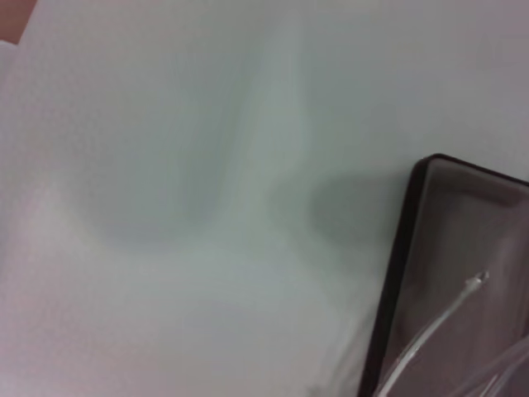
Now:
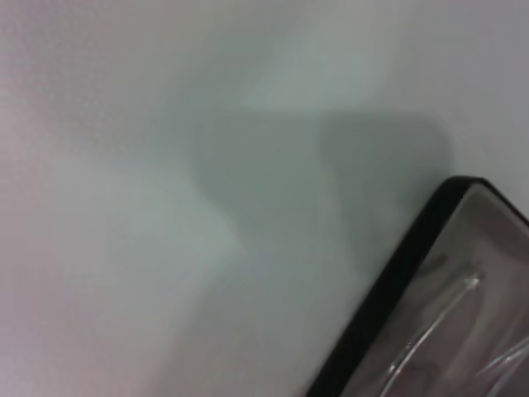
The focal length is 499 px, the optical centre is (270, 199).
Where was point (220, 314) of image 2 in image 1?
[275, 320]
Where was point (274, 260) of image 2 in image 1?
[300, 267]
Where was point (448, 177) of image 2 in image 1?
[418, 157]
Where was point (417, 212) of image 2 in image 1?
[402, 193]
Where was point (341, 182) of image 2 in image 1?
[330, 193]
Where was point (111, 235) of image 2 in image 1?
[178, 287]
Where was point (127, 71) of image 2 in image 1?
[150, 178]
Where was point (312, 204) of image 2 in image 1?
[314, 217]
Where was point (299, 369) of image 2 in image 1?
[355, 344]
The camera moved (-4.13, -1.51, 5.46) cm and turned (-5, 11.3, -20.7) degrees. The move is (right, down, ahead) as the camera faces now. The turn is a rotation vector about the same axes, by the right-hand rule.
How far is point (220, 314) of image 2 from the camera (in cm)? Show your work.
Same point in image 1: (275, 320)
Lens distortion: small
Corrected for the turn = (275, 320) rotated by (5, -11.3, 20.7) degrees = (142, 254)
Disparity in x = 142 − 220 = -78 px
Pixels from centre = 142 − 270 = -128 px
Depth = (focal length × move right − pixels from centre × move ahead) / disparity = (499 × (-4.13) − (-128) × 5.46) / (-78) = (-2060.87 − (-698.88)) / (-78) = -1361.99 / (-78) = 17.5 cm
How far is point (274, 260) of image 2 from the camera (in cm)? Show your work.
Same point in image 1: (300, 267)
Lens distortion: small
Corrected for the turn = (300, 267) rotated by (5, -11.3, 20.7) degrees = (185, 213)
Disparity in x = 185 − 274 = -89 px
Pixels from centre = 185 − 270 = -85 px
Depth = (focal length × move right − pixels from centre × move ahead) / disparity = (499 × (-4.13) − (-85) × 5.46) / (-89) = (-2060.87 − (-464.1)) / (-89) = -1596.77 / (-89) = 17.9 cm
